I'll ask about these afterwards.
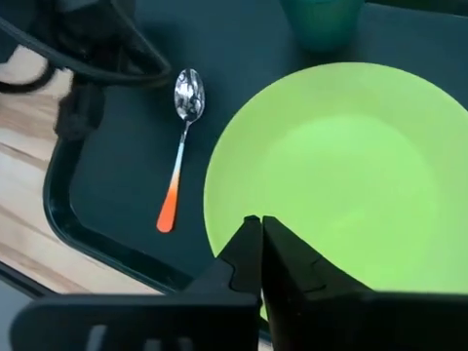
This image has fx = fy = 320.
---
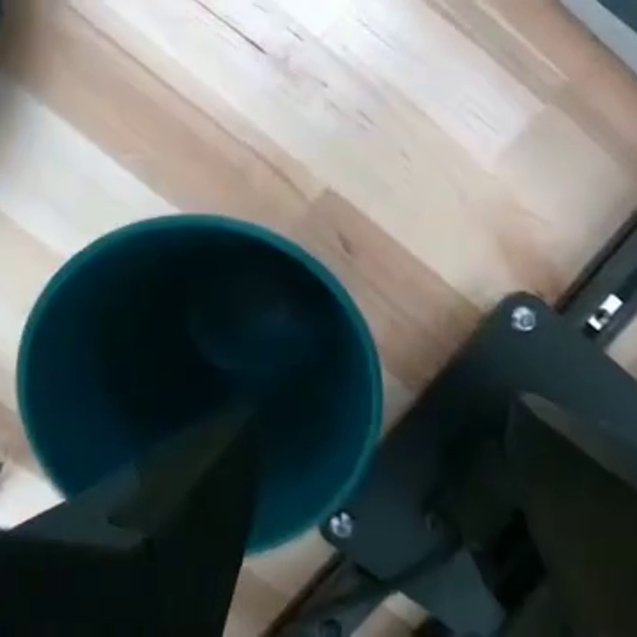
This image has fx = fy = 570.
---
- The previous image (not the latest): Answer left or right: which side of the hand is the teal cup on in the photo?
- Right
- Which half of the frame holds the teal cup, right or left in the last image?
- Left
